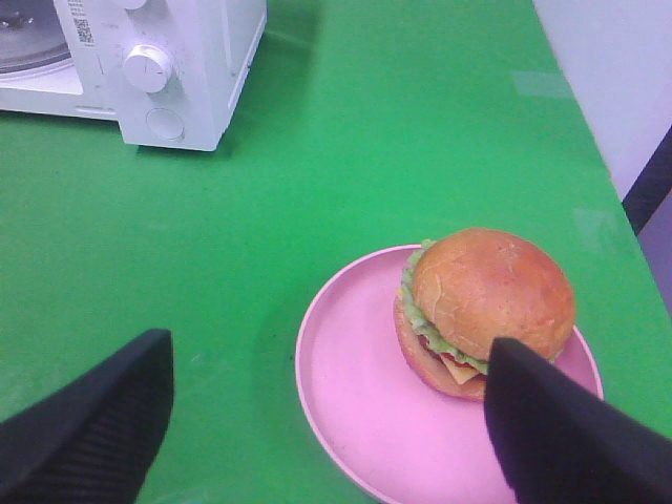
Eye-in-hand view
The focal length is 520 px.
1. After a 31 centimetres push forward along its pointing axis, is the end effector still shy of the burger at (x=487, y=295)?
no
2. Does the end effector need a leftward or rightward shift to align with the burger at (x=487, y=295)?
right
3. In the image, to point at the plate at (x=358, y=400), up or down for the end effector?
down
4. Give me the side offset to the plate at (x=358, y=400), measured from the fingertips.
right 1.9 centimetres
